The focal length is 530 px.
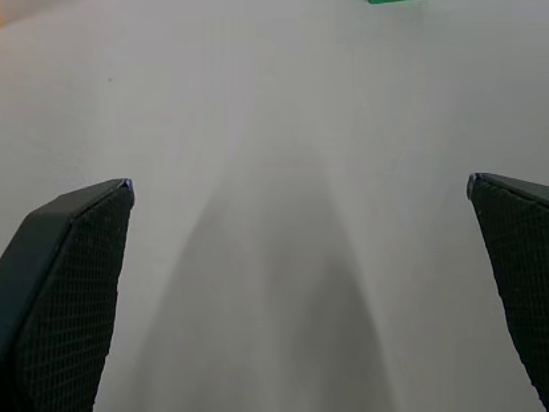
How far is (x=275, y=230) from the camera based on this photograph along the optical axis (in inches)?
5.28

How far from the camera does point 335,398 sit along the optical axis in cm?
11.2

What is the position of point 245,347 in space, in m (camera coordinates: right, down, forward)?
(-0.006, 0.030, 0.114)

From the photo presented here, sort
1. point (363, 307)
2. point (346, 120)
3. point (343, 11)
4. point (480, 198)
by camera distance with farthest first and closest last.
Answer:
1. point (343, 11)
2. point (346, 120)
3. point (363, 307)
4. point (480, 198)

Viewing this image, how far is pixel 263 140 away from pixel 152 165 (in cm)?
3.4

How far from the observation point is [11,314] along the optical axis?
59 mm

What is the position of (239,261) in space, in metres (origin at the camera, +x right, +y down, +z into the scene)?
(-0.008, 0.013, 0.127)

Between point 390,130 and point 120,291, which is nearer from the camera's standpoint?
point 120,291

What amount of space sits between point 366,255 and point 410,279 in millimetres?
12

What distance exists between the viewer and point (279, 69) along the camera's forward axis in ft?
0.57

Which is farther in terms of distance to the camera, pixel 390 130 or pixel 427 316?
pixel 390 130

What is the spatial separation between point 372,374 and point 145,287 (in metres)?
0.05

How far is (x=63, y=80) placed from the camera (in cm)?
15.1

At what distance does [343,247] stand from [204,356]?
1.77 inches

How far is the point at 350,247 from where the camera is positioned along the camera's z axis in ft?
0.44

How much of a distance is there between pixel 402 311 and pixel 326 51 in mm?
100

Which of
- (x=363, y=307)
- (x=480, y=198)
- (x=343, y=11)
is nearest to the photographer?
(x=480, y=198)

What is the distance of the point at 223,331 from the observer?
0.12m

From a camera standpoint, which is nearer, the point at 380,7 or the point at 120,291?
the point at 120,291

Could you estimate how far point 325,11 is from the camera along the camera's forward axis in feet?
0.66

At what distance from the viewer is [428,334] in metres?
0.12

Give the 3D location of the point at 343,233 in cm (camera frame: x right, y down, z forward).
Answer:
(1.8, 0.7, 13.8)
